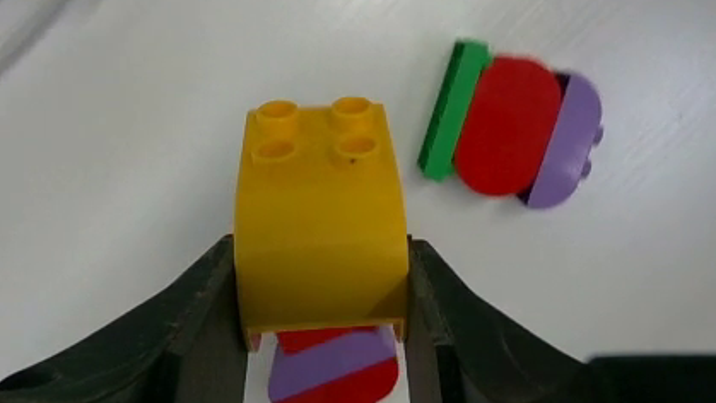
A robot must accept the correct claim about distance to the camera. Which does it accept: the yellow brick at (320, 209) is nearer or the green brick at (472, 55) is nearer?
the yellow brick is nearer
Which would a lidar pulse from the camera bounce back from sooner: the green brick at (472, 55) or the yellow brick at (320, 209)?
the yellow brick
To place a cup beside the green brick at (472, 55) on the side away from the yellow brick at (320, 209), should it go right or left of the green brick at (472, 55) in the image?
right
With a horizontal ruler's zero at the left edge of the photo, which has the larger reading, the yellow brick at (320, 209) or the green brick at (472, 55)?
the green brick
